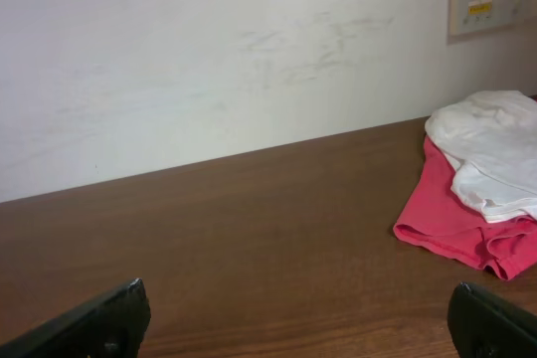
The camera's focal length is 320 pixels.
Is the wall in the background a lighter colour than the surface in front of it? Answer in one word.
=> Yes
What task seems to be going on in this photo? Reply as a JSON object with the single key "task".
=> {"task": "handling or stacking cloth items on a table"}
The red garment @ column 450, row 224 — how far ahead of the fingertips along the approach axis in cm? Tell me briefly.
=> I'd say 22.5 cm.
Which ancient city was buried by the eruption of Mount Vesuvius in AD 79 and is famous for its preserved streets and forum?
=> Pompeii was the city buried by the eruption.
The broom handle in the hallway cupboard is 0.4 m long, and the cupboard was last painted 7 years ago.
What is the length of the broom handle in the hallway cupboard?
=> The broom handle is 0.4 m long.
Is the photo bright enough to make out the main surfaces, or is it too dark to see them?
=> It is bright enough to make out the main surfaces clearly.
